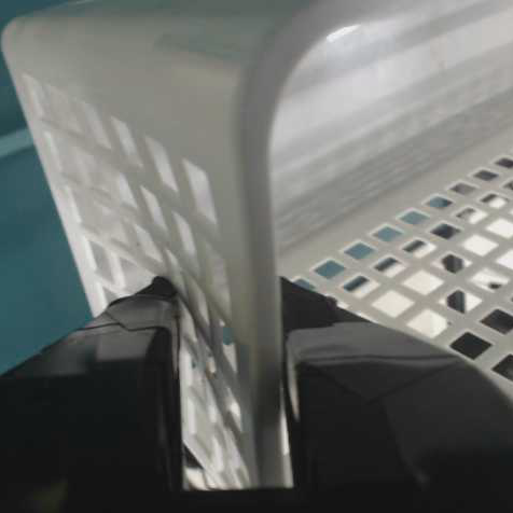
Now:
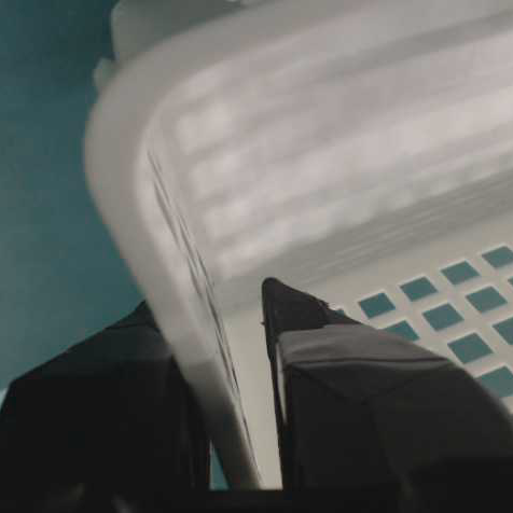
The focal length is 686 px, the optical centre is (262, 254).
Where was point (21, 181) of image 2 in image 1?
out of view
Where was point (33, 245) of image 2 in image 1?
out of view
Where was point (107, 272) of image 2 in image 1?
out of view
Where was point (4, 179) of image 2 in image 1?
out of view
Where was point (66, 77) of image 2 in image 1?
out of view
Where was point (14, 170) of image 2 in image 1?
out of view
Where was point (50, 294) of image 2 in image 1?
out of view
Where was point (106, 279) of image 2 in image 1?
out of view
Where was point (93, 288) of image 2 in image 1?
out of view
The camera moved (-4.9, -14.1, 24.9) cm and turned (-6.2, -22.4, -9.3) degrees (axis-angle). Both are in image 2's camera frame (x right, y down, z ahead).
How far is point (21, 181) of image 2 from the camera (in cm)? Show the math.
Match in image 1: out of view, so can't triangulate
Depth ≈ 21.2 cm
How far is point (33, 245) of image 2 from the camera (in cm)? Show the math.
Match in image 1: out of view, so can't triangulate
Depth ≈ 22.1 cm
